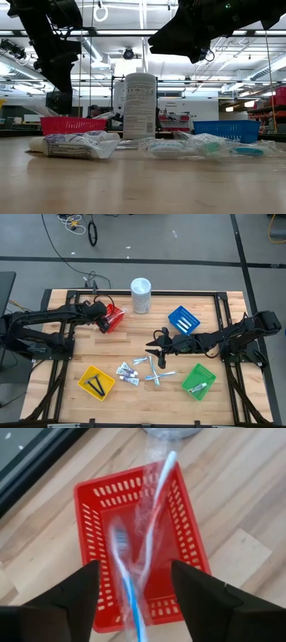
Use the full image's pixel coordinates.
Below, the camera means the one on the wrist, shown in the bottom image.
How much more must the gripper move forward for its fingers to be level with the wrapped toothbrush at (127,576)? No need to be exact. Answer in a sentence.
In the pointing direction, the distance still to close between the jaws and the wrapped toothbrush at (127,576) is 6 cm.
how much further forward from the jaw tips to the red basket at (85,493)
No need to be exact. Answer in a sentence.
Looking down the gripper's axis, the fingertips are behind the red basket at (85,493) by 12 cm.
side-to-side offset of the red basket at (85,493) from fingertips
No need to be exact. Answer in a sentence.
With respect to the gripper tips, the lateral displacement of the red basket at (85,493) is 5 cm to the left.
What planar move lines the claw up with the wrapped toothbrush at (127,576), no forward motion? No need to be exact. Answer in a sentence.
The horizontal and vertical correction to target the wrapped toothbrush at (127,576) is 0 cm to the left and 4 cm down.
